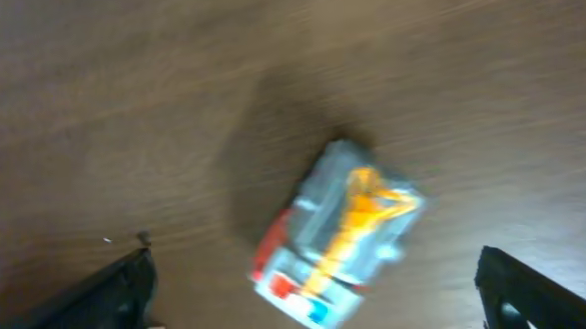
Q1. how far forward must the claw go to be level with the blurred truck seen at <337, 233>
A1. about 54 millimeters

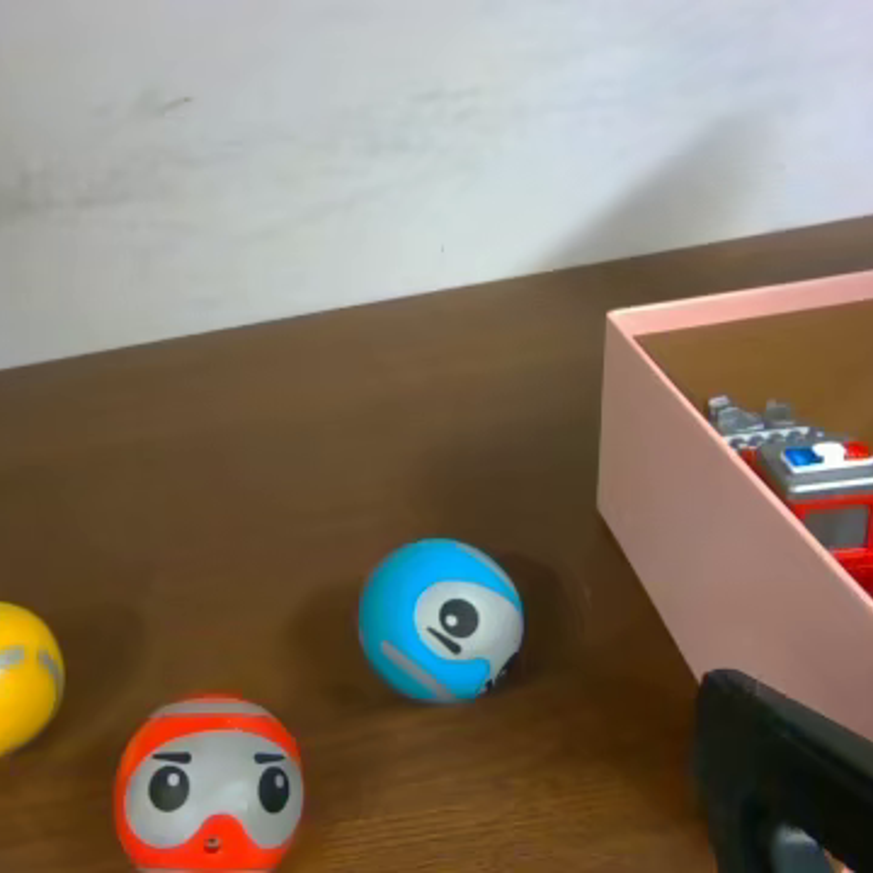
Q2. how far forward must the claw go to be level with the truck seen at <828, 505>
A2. about 153 millimeters

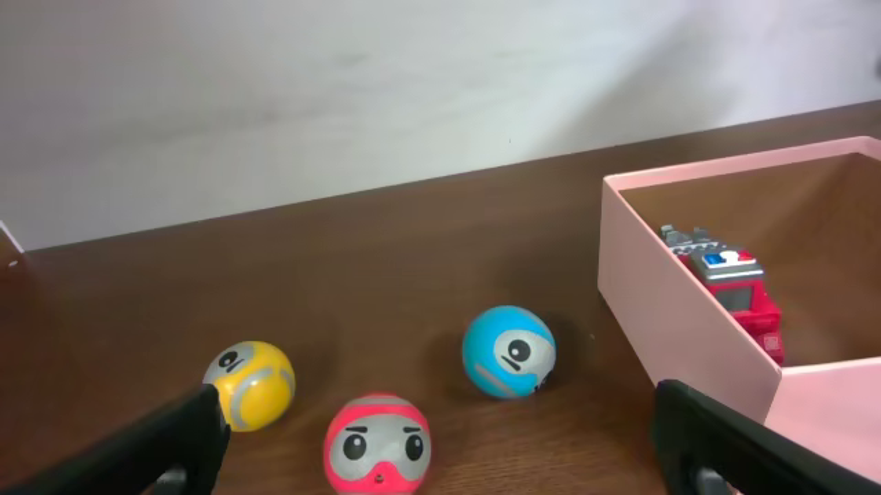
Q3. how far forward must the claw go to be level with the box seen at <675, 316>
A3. about 136 millimeters

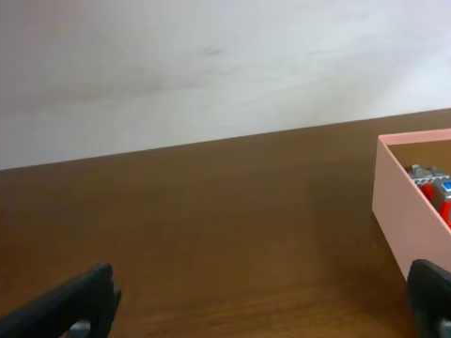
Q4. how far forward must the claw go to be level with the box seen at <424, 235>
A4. about 127 millimeters

